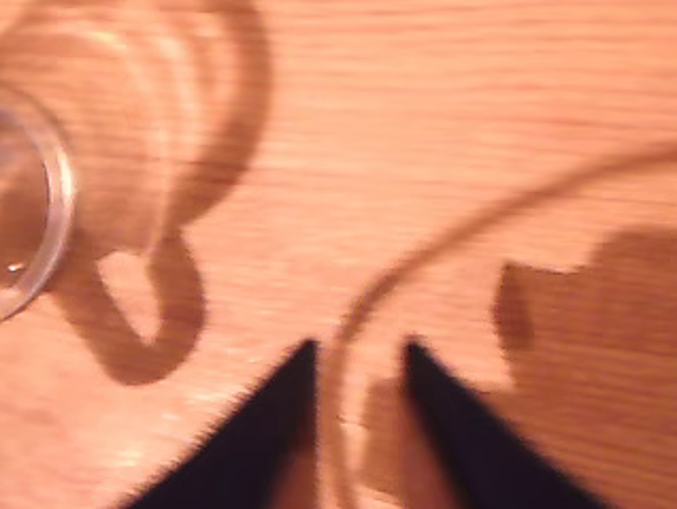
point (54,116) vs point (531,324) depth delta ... 29 mm
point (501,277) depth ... 189 mm
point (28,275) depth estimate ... 214 mm
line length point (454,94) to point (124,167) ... 73 mm
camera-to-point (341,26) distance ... 200 mm
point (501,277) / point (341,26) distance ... 62 mm
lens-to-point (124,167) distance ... 210 mm
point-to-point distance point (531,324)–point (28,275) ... 108 mm
